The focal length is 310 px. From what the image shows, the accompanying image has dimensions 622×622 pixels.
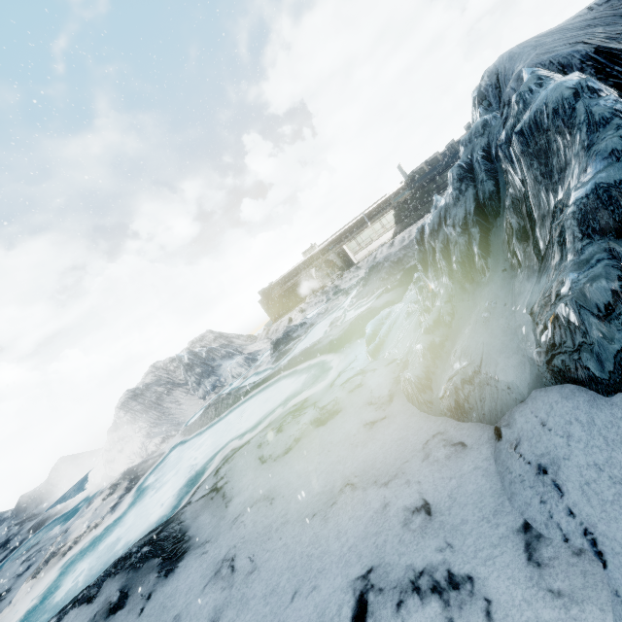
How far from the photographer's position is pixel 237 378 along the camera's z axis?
2833 cm

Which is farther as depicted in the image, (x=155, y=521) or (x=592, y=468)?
(x=155, y=521)

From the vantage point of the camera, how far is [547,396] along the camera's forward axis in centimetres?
427

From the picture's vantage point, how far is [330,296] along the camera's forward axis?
3447cm

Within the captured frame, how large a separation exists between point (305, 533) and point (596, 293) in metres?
5.94

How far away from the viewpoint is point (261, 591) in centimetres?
530

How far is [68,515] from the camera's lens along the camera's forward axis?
24.5 meters

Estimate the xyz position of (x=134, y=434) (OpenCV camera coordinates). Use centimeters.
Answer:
(-1433, 1007, 2527)

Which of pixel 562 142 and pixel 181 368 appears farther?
pixel 181 368

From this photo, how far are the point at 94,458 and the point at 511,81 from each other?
59.7 m

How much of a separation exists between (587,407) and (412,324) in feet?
19.8

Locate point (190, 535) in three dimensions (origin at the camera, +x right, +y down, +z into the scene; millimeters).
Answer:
(-3338, 6257, 8648)

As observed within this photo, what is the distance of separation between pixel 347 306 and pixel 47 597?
842 inches

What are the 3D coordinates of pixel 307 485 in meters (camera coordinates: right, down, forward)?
(-0.08, 4.03, 7.19)

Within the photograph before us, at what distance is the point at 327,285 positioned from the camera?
39219 millimetres

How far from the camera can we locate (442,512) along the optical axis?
14.4 ft

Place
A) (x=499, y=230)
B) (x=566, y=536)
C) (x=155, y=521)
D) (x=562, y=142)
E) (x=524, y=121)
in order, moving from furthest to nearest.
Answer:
(x=155, y=521), (x=499, y=230), (x=524, y=121), (x=562, y=142), (x=566, y=536)

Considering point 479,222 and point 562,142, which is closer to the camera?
point 562,142

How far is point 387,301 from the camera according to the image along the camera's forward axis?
51.1ft

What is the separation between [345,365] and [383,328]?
2.33 meters

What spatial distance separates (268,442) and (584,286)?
9.41 meters

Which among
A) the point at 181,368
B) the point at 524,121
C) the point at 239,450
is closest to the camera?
the point at 524,121

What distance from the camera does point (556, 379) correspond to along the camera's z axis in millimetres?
4195
